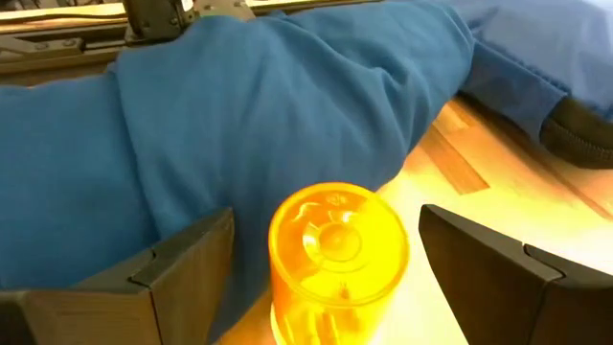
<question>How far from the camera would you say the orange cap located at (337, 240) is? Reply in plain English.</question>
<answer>Its depth is about 0.093 m.</answer>
